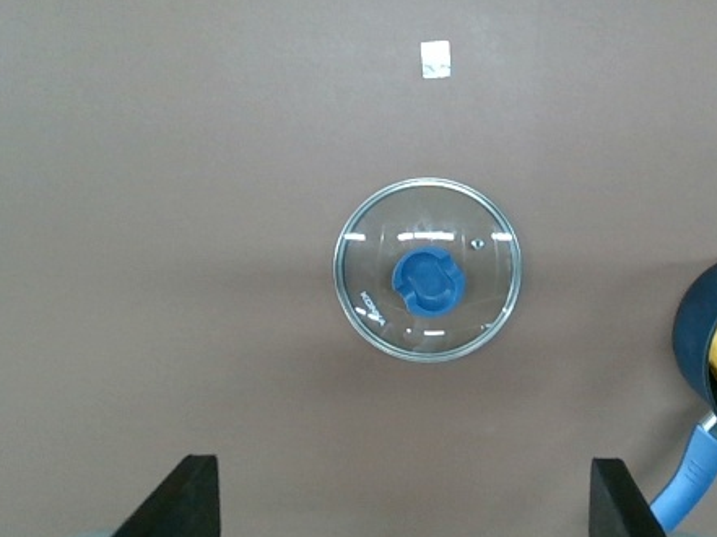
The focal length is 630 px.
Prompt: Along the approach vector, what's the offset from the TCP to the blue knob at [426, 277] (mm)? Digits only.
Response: 367

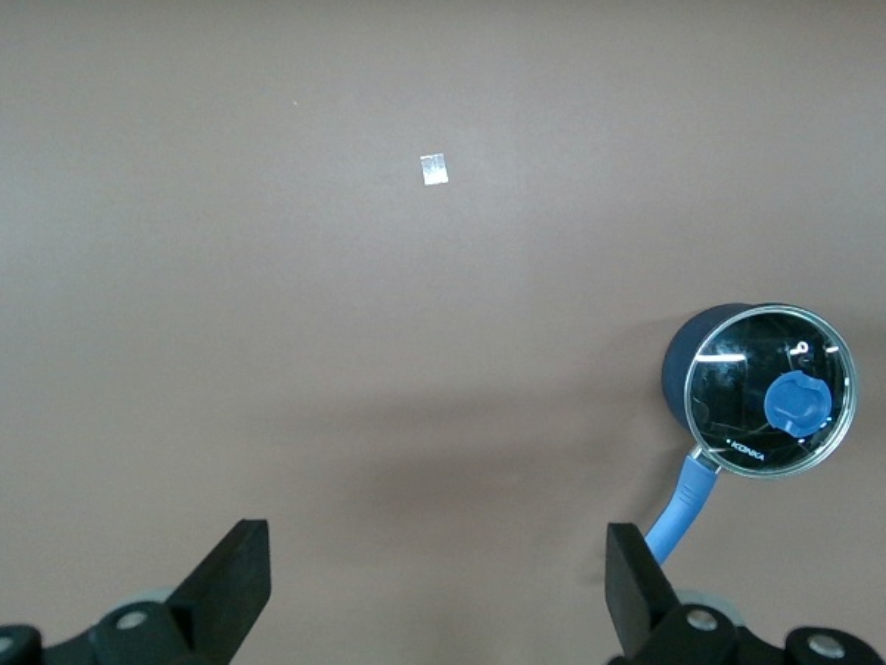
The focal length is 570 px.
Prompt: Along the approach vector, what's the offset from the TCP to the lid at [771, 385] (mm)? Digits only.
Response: 338

